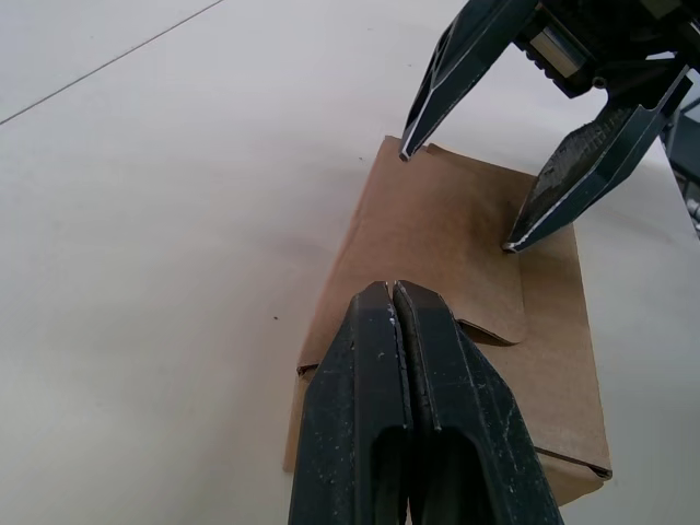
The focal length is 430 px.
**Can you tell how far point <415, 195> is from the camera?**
It's about 12.8 centimetres away.

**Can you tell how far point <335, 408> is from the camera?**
Roughly 6.1 centimetres from the viewpoint.

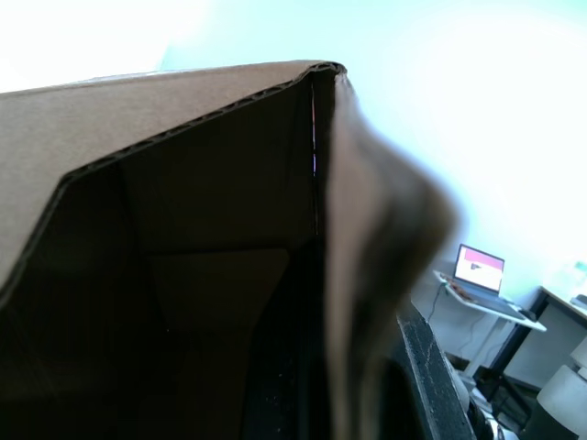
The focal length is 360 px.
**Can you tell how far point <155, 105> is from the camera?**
It's about 5.7 centimetres away.

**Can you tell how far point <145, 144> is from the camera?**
Roughly 5.2 centimetres from the viewpoint.

